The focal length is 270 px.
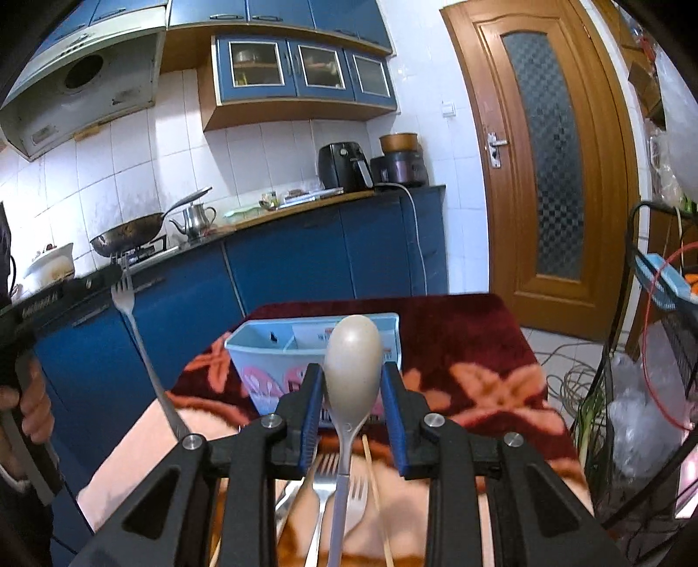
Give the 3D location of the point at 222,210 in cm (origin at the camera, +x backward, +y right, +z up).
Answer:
(-114.0, -61.8, 44.6)

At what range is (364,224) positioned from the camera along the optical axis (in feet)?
3.583

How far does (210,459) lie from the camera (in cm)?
6.3

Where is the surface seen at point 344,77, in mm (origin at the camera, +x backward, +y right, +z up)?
(-1037, -28, 1181)

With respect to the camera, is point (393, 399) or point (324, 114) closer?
point (393, 399)

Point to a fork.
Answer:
(123, 293)

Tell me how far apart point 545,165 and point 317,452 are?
4.515ft

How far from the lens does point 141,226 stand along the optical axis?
668mm

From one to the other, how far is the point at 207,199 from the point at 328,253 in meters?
0.674

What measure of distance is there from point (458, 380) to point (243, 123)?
4.680ft

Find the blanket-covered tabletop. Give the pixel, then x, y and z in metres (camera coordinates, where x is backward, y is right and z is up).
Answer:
[471, 349], at (-0.354, 0.175, -0.067)

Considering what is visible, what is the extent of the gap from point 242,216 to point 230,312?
52.9cm

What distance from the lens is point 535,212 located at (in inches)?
39.48

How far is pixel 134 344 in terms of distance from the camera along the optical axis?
598mm

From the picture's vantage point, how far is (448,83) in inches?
40.56

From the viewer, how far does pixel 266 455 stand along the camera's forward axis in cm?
6.5

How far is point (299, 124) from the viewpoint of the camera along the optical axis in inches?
50.05

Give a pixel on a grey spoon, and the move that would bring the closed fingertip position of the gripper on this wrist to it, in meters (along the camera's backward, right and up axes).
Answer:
(352, 362), offset (0.012, 0.000, 0.010)

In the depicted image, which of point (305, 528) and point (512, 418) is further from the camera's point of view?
point (512, 418)

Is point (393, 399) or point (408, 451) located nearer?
point (408, 451)
